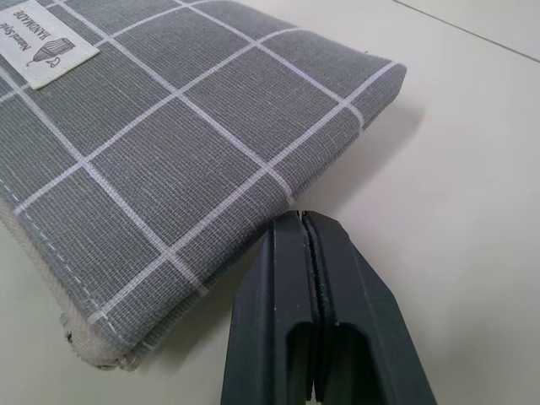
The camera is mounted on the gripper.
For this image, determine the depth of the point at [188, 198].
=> 0.087 m.
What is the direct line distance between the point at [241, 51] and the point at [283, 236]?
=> 0.075 m.
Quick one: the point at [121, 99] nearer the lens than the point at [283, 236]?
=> Nope.
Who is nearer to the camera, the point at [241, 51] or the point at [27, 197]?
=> The point at [27, 197].
